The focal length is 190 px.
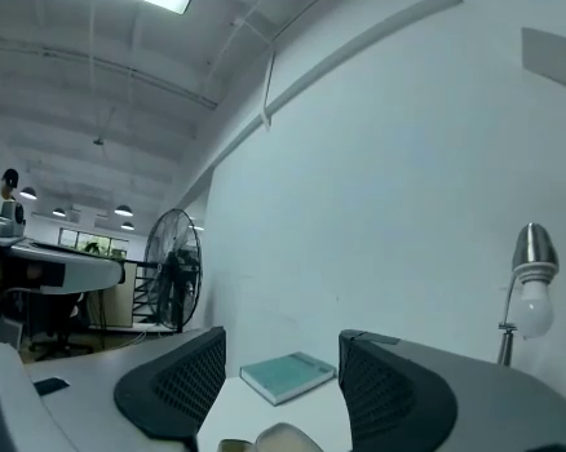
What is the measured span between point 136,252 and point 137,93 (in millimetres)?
5479

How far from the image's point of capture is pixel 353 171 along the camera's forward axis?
64.3 centimetres

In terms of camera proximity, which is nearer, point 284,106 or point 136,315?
point 284,106

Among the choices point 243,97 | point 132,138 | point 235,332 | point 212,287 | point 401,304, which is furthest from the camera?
point 132,138

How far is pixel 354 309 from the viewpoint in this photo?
20.63 inches

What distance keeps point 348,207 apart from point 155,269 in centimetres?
122.4

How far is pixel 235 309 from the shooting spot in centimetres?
103.2

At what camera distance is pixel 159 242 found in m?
1.162

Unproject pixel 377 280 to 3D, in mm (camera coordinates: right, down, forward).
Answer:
(260, 149, 493)

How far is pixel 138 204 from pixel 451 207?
25.452ft

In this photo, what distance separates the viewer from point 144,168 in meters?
4.362

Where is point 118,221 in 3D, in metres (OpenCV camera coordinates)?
(-5.902, -0.212, 5.790)

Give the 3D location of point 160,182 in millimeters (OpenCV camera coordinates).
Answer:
(-3478, -1262, 5005)

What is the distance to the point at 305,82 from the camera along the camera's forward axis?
97.1 cm

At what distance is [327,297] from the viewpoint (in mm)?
606

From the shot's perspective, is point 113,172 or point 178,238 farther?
point 113,172

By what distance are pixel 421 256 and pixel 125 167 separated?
19.922 ft

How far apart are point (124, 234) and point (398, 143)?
323.29 inches

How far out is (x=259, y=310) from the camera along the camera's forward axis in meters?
0.865

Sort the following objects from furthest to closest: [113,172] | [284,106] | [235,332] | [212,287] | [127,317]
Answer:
[113,172]
[127,317]
[212,287]
[284,106]
[235,332]

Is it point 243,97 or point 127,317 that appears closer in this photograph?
point 243,97

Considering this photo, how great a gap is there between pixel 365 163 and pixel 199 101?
9.301 feet

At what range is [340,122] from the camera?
73.7 centimetres
